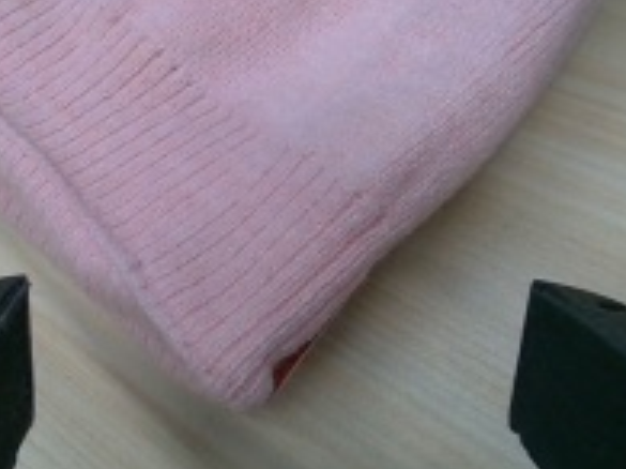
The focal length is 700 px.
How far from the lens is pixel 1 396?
7.8 centimetres

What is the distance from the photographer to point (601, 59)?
179mm

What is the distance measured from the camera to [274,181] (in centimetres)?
13.9

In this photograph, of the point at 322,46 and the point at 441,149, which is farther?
the point at 322,46

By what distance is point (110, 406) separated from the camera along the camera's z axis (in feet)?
0.47

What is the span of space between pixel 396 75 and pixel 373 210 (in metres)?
0.03

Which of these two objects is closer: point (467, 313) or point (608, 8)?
point (467, 313)

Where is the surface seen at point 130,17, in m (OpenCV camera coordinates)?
(-0.045, -0.053, 0.169)

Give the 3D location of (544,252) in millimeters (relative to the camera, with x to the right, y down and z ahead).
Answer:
(47, 4, 154)

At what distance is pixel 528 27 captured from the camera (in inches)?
5.90

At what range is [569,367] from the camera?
9.0 cm

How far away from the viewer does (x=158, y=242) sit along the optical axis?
13.5 cm

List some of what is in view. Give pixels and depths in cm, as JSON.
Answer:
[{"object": "pink beanie", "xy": [248, 75], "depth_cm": 16.1}]

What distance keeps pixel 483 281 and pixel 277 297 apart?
0.05 metres

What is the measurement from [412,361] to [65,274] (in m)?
0.08

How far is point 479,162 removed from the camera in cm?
14.4

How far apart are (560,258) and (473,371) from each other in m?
0.03

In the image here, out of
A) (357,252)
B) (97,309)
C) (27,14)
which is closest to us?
(357,252)
